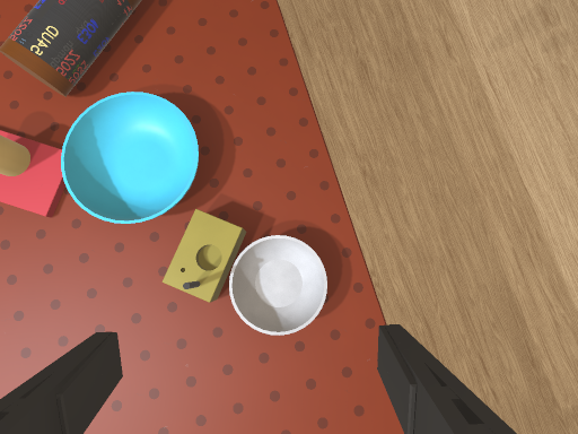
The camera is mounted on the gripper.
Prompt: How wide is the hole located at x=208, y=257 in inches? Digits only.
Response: 1.0

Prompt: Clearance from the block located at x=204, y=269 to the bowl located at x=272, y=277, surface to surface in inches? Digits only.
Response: 0.2

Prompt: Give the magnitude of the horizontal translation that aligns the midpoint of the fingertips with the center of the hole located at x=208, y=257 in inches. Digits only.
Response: 2.9

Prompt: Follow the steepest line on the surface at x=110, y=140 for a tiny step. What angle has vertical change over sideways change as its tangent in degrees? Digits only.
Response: 32

